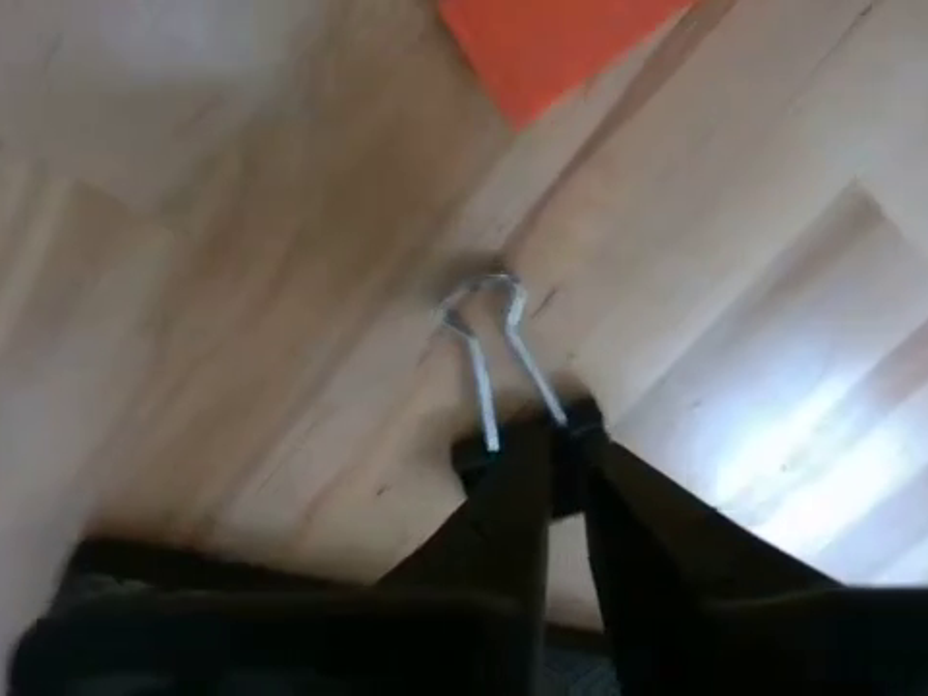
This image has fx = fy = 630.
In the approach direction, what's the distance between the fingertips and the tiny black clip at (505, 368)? about 0.5 inches
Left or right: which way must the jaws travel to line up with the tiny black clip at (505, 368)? left
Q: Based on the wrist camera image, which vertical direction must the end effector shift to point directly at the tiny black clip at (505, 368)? up
